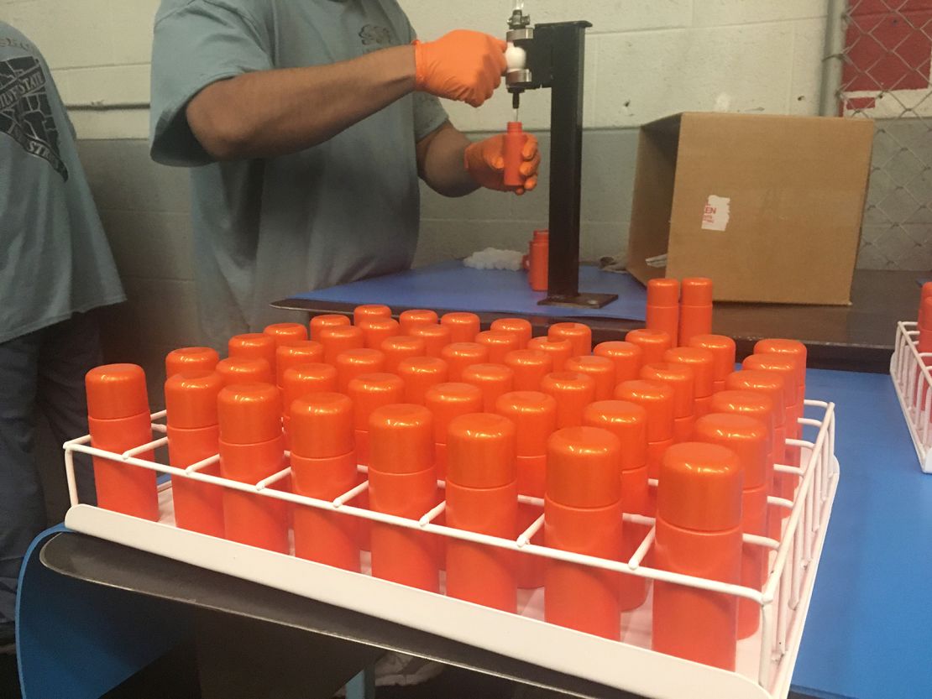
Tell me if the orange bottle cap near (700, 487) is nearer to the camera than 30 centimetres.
no
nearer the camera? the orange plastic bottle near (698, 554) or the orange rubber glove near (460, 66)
the orange plastic bottle
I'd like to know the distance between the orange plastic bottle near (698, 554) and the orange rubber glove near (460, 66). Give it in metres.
1.072 metres
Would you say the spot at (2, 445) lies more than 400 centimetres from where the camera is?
no
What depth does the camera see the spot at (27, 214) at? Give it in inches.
78.5 inches
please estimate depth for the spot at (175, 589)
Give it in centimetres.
83.6 centimetres
